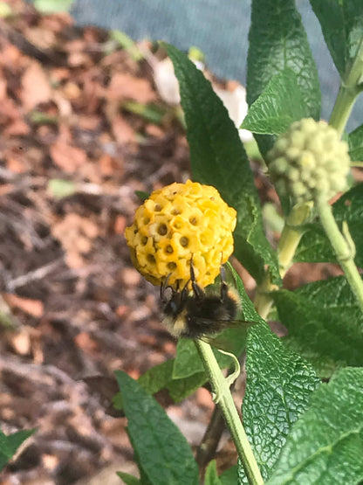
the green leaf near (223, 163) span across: 0.5 inches.
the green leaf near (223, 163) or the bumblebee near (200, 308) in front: The bumblebee.
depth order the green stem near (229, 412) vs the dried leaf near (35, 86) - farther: The dried leaf.
